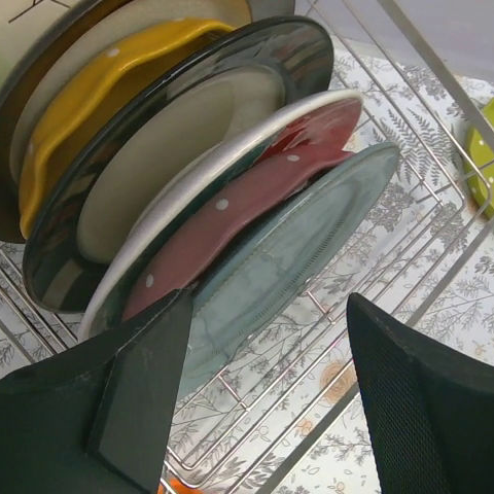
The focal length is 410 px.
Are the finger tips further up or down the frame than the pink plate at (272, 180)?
In the frame, the finger tips appear further down.
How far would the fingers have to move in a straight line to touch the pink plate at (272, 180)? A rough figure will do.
About 7 cm from the pink plate at (272, 180).
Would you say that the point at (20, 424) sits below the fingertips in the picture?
Yes.
